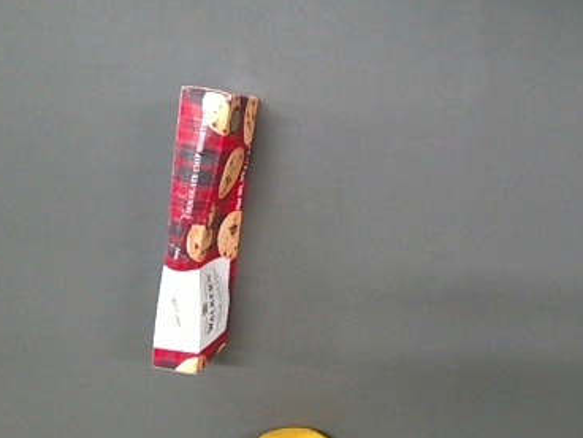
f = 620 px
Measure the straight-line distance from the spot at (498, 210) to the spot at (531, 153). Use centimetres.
5.8 cm
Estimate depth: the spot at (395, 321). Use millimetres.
569 mm
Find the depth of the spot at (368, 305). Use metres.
0.570 m
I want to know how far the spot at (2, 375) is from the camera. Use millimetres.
610 mm
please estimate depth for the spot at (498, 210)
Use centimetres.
54.4 cm
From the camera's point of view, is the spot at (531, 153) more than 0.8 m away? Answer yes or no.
no
